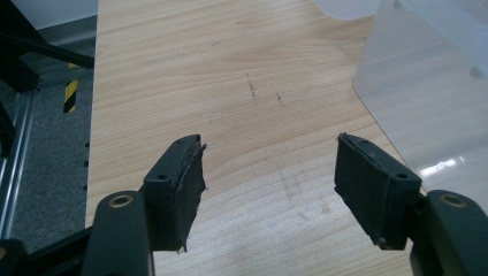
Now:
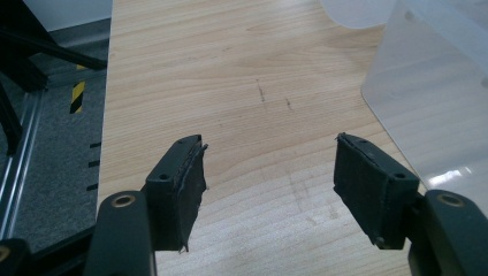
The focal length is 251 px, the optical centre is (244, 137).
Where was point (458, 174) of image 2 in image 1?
[450, 164]
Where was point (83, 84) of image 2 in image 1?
[76, 83]
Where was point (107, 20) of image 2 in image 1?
[96, 16]
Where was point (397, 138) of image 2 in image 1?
[389, 130]
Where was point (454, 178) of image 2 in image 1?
[445, 169]
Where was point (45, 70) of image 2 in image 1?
[36, 69]
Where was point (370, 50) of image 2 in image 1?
[361, 41]
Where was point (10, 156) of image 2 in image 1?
[5, 158]
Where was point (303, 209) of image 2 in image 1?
[295, 205]
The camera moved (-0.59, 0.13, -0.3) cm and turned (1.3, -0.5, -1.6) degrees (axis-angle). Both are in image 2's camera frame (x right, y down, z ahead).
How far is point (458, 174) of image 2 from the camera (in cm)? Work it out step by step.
In image 1: (450, 164)
Lens distortion: small
With the camera's turn undone = (450, 164) rotated by (-1.3, 0.5, 1.6) degrees = (453, 176)
Disparity in x = 453 - 458 = -5 px, too small to triangulate
Depth by eye: about 15.0 cm
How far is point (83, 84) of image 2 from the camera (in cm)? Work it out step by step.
In image 1: (76, 83)
Lens distortion: small
With the camera's turn undone = (76, 83) rotated by (-1.3, 0.5, 1.6) degrees = (81, 85)
Disparity in x = 81 - 83 = -2 px, too small to triangulate
Depth by eye: about 111.0 cm
